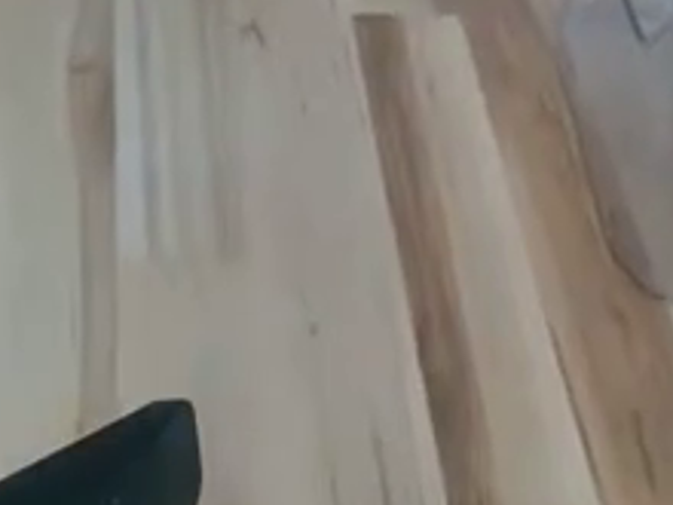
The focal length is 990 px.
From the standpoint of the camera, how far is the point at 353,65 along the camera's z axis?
373 mm

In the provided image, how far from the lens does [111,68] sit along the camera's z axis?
1.183 feet

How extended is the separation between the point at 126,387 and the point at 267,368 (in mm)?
40

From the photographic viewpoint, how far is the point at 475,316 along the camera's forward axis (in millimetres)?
313

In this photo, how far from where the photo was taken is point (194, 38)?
0.373m

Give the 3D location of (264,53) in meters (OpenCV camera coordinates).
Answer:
(-0.025, -0.073, 0.373)

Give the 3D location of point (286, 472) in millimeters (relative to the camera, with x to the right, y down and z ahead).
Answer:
(-13, 61, 278)

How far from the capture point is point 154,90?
357 mm

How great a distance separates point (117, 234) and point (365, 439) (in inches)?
4.03

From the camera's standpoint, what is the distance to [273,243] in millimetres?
323

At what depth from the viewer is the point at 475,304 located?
0.316 metres

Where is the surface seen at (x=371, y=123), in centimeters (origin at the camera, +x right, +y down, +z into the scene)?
(1.4, -4.6, 35.8)

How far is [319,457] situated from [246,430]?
22 millimetres

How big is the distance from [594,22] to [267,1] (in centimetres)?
13.4

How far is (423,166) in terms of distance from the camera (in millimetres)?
348

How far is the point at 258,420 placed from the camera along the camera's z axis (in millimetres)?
286

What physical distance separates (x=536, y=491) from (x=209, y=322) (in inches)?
4.29

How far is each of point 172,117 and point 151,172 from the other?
2.6cm
